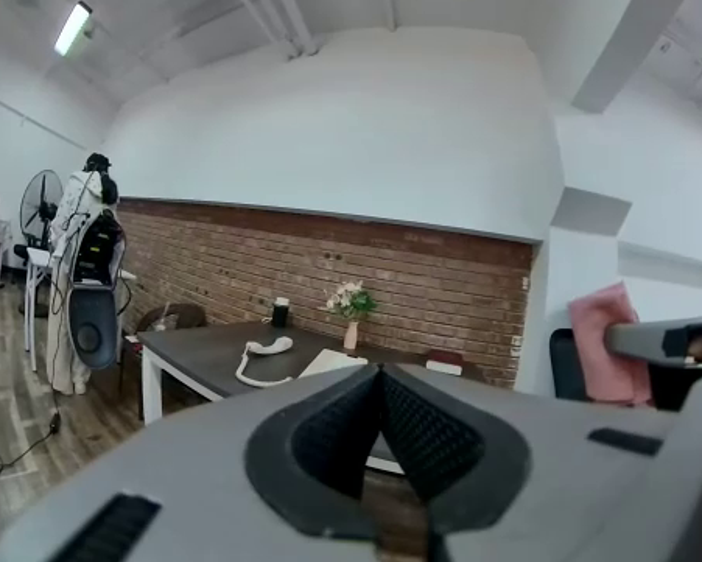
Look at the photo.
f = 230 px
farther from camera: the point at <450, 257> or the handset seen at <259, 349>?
The point at <450, 257>.

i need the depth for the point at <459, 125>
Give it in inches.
Approximately 41in.

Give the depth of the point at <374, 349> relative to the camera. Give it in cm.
Approximately 118cm.

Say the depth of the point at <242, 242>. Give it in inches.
Approximately 62in.

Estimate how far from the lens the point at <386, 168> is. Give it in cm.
Approximately 115cm.

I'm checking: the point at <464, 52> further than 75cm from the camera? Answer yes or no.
Yes.

